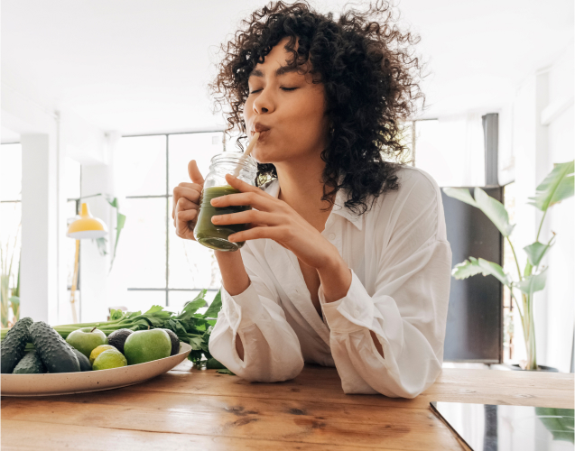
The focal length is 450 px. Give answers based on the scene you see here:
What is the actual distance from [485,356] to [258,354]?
591 centimetres

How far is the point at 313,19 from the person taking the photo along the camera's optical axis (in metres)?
1.27

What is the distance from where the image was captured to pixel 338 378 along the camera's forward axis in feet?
3.49

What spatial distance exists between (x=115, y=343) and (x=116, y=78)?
504 centimetres

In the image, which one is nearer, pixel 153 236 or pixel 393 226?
pixel 393 226

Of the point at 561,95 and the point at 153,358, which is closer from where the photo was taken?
the point at 153,358

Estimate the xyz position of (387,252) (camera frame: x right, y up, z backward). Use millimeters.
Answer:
(239, -64, -1064)

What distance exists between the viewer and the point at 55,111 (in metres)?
6.11

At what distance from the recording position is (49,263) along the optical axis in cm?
579

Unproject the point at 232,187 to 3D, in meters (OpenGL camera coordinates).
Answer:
(-0.10, 0.07, -0.79)

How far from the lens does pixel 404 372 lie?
896mm

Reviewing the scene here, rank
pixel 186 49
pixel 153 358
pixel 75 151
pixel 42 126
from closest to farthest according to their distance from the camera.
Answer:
pixel 153 358 → pixel 186 49 → pixel 42 126 → pixel 75 151

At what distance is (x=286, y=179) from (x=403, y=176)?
34 centimetres

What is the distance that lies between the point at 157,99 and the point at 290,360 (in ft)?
18.7

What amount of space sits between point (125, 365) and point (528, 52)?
5141 millimetres

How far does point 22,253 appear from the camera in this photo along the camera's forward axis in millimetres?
5793

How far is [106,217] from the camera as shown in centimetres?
755

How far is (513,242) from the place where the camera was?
6012 mm

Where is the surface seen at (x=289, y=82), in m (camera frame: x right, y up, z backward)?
(0.00, 0.36, -1.12)

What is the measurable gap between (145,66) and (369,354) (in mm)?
4929

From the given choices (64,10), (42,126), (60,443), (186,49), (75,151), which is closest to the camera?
(60,443)

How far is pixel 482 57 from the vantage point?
4781 mm

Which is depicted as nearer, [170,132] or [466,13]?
[466,13]
